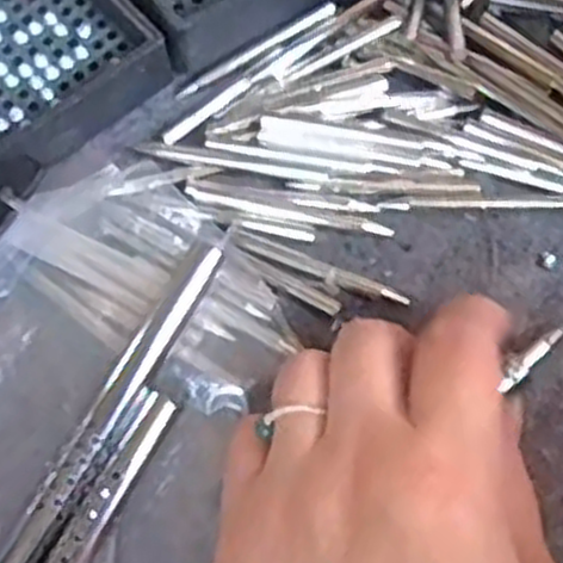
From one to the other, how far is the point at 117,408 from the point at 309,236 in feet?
0.26

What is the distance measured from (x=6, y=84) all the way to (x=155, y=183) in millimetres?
58

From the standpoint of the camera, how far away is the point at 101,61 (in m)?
0.30

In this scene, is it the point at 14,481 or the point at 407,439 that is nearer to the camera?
the point at 407,439

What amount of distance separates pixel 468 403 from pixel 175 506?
9.2 cm

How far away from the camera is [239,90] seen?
0.31 m

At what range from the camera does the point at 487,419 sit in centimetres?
21.3

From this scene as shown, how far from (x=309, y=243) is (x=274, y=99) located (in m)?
0.05

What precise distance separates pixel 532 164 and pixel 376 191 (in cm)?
5.3

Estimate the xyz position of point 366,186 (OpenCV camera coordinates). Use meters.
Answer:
(0.027, -0.030, 0.293)

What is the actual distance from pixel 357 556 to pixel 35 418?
11.1 centimetres

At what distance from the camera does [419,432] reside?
21.1cm

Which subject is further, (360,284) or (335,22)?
(335,22)

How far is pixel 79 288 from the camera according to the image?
28.0 cm

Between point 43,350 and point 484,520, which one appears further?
point 43,350

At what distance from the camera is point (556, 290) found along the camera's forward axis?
28.6 centimetres

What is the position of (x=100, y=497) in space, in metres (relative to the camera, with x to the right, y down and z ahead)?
(-0.049, 0.059, 0.253)

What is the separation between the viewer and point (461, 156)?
29.7 centimetres

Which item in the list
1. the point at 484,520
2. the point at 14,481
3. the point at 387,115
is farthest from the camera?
the point at 387,115

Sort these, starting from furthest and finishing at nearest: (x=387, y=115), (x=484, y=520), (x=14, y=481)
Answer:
1. (x=387, y=115)
2. (x=14, y=481)
3. (x=484, y=520)

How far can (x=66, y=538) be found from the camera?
24.9cm

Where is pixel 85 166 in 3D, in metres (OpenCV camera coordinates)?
(-0.063, -0.037, 0.297)

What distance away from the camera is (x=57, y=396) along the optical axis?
0.27 metres
